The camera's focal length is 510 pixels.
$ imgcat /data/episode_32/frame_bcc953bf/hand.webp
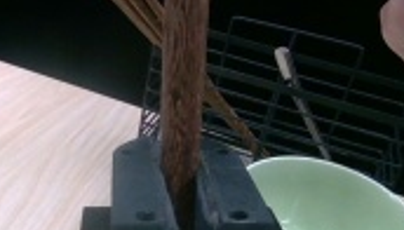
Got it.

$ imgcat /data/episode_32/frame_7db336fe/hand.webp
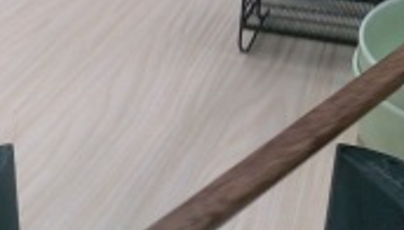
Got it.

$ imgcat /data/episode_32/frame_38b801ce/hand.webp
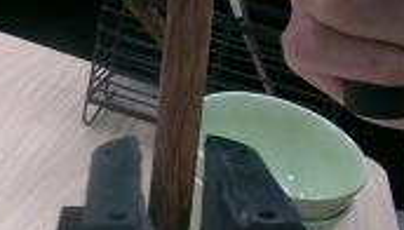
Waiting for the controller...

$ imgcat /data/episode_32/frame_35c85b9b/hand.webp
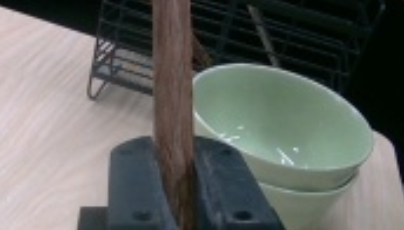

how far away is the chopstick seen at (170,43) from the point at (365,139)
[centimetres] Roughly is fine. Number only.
26
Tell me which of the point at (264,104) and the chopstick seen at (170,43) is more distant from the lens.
point at (264,104)
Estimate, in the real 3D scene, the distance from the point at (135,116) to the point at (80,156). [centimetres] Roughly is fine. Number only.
9
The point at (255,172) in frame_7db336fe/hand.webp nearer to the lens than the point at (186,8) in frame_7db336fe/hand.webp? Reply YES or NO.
YES
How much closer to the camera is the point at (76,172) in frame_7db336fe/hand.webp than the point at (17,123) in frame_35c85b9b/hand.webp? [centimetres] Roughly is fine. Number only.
6
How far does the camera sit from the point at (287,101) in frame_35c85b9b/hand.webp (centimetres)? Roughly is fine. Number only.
39
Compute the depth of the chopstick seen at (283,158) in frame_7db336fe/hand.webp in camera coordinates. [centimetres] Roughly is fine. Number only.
8
